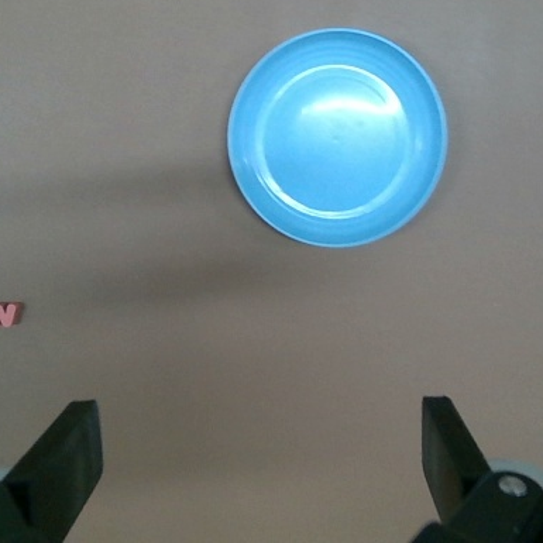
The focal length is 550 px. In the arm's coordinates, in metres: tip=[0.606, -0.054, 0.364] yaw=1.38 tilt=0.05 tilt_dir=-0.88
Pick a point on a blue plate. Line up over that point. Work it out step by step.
Blue plate: pixel (337, 137)
Going straight down, the gripper lands at: (295, 212)
Error right in the picture ~ 0.040 m
Error up in the picture ~ 0.070 m
Picture right, in the arm's axes = (cos(yaw), sin(yaw)) = (cos(1.38), sin(1.38)) = (0.190, 0.982)
Picture up, in the arm's axes = (-sin(yaw), cos(yaw)) = (-0.982, 0.190)
Move = error right * picture right + error up * picture up = 0.040 * (0.190, 0.982) + 0.070 * (-0.982, 0.190) = (-0.061, 0.053) m
Goal = tip + move = (0.606, -0.054) + (-0.061, 0.053) = (0.545, -0.001) m
Distance to move = sqrt((-0.061)**2 + 0.053**2) = 0.081 m
Already lined up (within 0.02 m)? 0.081 >= 0.02, so no
